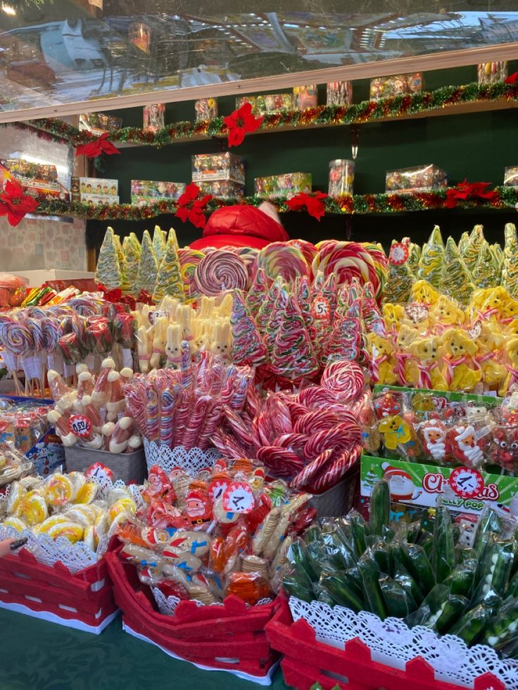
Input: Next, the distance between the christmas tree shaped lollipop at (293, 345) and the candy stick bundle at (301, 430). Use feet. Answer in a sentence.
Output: Between the christmas tree shaped lollipop at (293, 345) and the candy stick bundle at (301, 430), the distance is 0.9 feet.
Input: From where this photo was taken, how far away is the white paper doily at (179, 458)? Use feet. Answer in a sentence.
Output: The camera's distance to the white paper doily at (179, 458) comes out to 5.3 feet.
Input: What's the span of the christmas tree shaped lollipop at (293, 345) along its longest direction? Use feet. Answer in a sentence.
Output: The real-world length of the christmas tree shaped lollipop at (293, 345) comes to approximately 0.6 feet.
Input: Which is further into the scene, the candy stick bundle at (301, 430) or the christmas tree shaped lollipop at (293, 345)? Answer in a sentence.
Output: In this photo, of the candy stick bundle at (301, 430) and the christmas tree shaped lollipop at (293, 345), the more distant one is the christmas tree shaped lollipop.
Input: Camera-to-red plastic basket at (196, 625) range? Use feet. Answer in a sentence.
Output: From the lens, the red plastic basket at (196, 625) is about 4.2 feet away.
